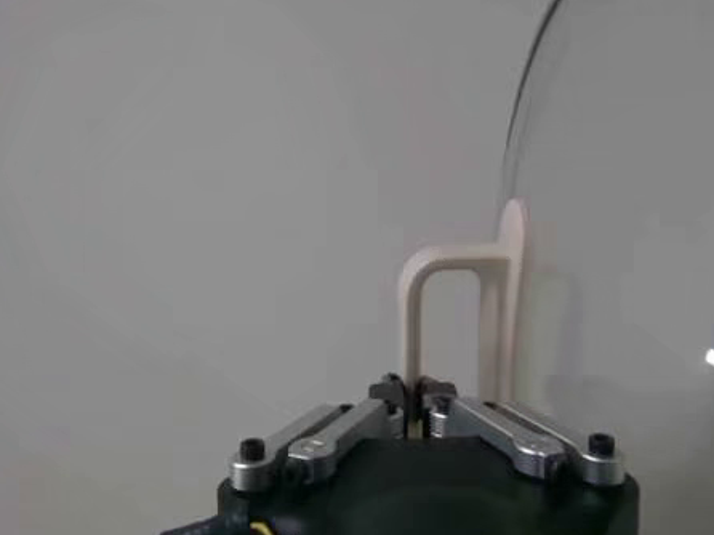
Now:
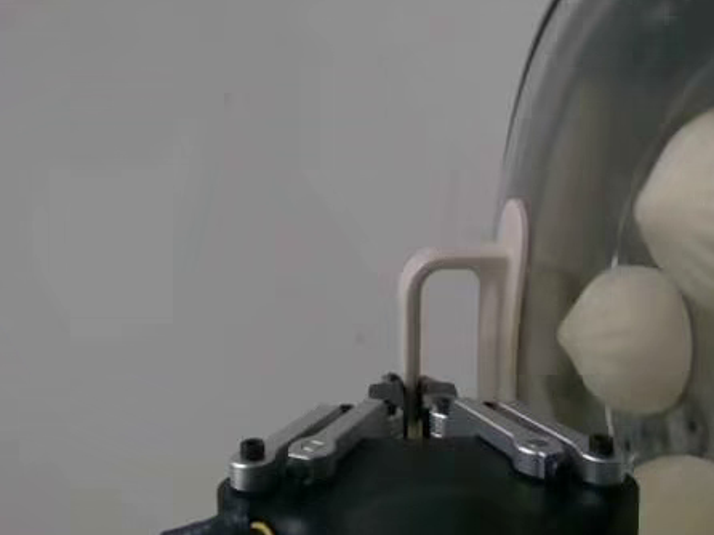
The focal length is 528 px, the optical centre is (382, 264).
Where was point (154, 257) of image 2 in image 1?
out of view
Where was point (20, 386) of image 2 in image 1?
[113, 10]
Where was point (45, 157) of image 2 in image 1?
out of view
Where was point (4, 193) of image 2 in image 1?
out of view
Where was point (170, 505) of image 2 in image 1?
[266, 138]
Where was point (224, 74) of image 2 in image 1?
out of view
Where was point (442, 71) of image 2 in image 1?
out of view
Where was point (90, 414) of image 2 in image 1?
[184, 38]
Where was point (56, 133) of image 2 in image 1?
out of view
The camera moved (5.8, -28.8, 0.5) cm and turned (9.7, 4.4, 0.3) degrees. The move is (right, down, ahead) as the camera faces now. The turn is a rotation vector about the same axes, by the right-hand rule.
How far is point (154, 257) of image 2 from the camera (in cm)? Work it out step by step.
Match in image 1: out of view, so can't triangulate
Estimated depth ~ 51.1 cm
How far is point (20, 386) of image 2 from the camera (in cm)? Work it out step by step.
Match in image 1: (113, 10)
Lens distortion: small
Without the rotation = (113, 10) rotated by (-9.7, -4.4, -0.3) degrees = (78, 106)
Parallax in y = 106 - 386 = -280 px
Pixels from centre = 106 - 264 = -158 px
Depth = (focal length * move down - pixels from centre * move ahead) / parallax = (528 * (-28.8) - (-158) * 0.5) / (-280) = (-15206.4 - (-79)) / (-280) = -15127.4 / (-280) = 54.0 cm
